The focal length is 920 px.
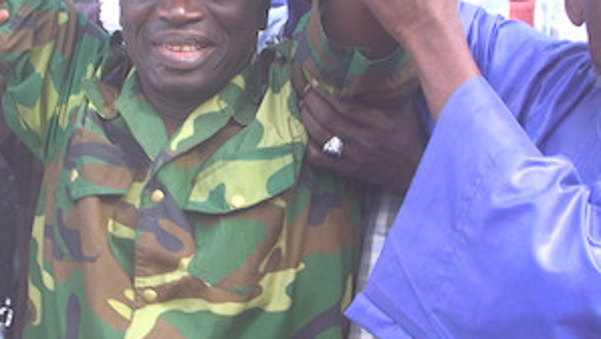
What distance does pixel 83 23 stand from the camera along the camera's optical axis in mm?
1830

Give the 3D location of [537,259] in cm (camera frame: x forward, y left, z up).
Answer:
(122, -30, -11)

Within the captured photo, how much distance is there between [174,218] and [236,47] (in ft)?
1.15

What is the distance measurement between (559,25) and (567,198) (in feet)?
7.22

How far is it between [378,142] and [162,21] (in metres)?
0.46

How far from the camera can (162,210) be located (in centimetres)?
165

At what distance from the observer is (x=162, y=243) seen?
163cm

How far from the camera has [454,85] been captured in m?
1.38

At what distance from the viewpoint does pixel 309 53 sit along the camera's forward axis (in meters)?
1.62

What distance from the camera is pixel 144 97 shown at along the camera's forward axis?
177cm

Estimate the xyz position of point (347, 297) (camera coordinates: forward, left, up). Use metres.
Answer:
(1.72, -0.08, -0.23)

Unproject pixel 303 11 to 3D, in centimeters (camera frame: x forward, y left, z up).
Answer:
(187, -1, 32)

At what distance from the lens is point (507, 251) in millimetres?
1245

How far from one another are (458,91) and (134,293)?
2.22ft

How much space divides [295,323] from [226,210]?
237mm

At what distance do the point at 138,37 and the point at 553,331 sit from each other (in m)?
0.92

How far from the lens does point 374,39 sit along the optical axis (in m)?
1.57

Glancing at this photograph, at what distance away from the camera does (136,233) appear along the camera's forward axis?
5.41 ft
